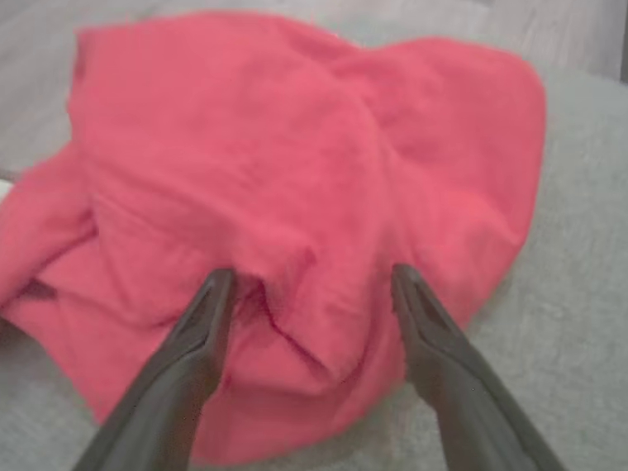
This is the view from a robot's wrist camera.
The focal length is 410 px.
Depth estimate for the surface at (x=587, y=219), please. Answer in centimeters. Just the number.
13.6
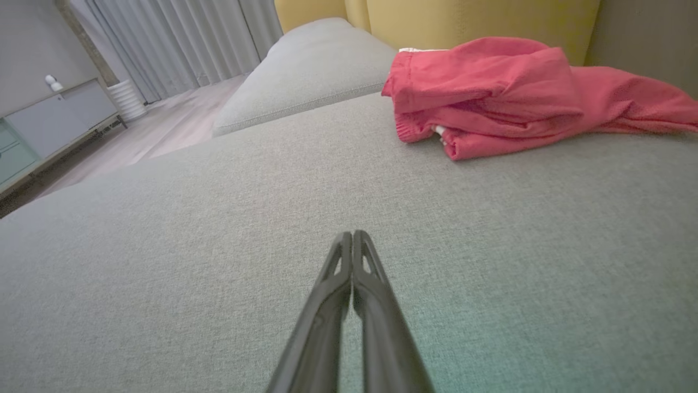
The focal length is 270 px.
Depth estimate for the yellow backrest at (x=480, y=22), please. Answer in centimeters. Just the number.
49.8
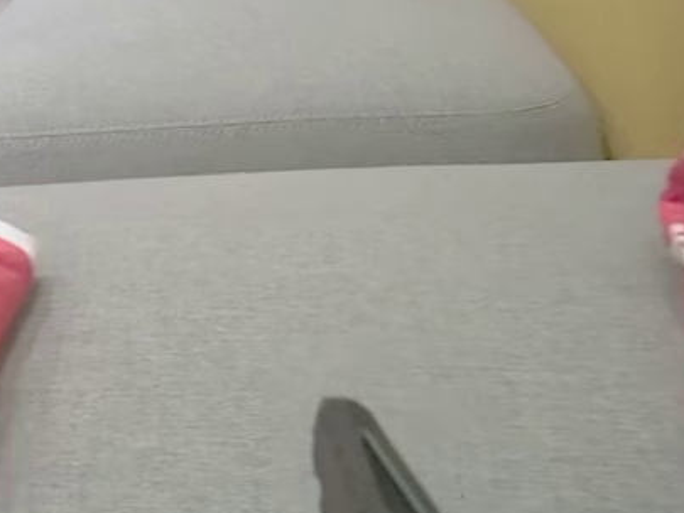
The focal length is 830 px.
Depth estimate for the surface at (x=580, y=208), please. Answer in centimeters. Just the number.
40.7
